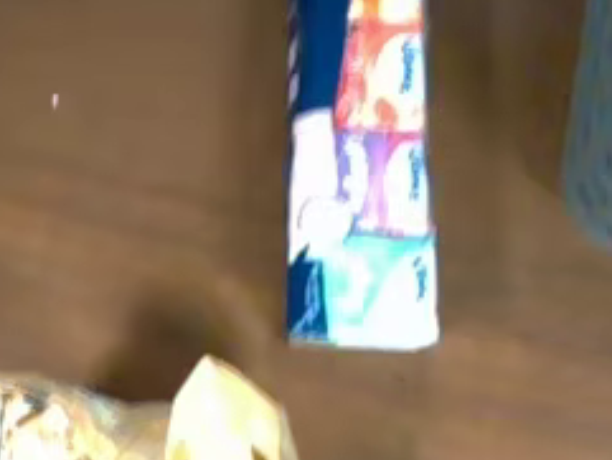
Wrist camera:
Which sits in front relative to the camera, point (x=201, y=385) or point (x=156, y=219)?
Pretty sure it's point (x=201, y=385).
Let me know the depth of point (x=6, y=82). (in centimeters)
Approximately 48.0 centimeters.
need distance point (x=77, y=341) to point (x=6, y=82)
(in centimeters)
Around 16.1 centimeters, point to point.
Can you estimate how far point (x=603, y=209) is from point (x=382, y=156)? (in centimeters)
About 10.7 centimeters apart.
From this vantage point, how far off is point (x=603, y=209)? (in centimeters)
41.5 centimeters, roughly.
